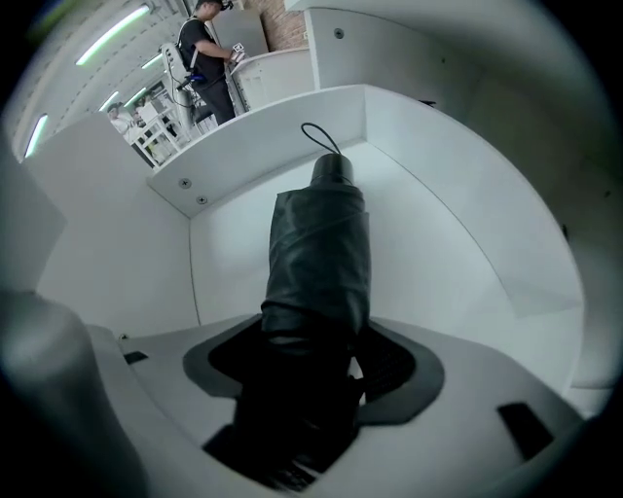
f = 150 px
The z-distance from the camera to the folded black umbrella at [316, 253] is 8 cm.
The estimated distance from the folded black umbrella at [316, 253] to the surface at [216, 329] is 7 cm.
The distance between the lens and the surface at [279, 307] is 8 cm.
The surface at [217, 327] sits 7 cm from the camera.
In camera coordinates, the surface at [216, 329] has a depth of 7 cm.
